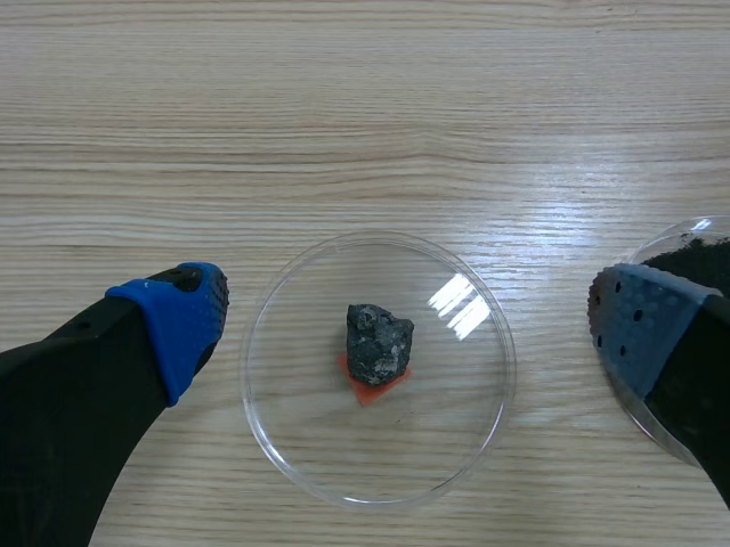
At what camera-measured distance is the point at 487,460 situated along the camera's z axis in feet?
0.50

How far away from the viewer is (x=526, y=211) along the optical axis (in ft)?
0.59

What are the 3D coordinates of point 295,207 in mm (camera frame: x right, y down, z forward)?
(-30, -30, 183)

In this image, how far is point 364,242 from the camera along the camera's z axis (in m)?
0.18

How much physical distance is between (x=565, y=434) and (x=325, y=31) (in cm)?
20.0

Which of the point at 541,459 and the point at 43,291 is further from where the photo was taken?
the point at 43,291

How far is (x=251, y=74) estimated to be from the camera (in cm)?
20.2

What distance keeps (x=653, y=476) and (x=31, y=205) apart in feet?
0.85

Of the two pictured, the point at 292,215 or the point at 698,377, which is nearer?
the point at 698,377

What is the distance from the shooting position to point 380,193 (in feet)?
0.60

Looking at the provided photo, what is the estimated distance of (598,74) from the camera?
0.20 meters

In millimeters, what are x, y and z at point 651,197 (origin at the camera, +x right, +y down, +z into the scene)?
(116, -34, 182)

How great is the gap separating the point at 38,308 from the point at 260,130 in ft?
0.37

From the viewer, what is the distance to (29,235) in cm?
18.1

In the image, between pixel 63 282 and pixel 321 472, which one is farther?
pixel 63 282

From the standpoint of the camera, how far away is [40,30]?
211 mm

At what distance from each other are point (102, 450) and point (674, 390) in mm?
104
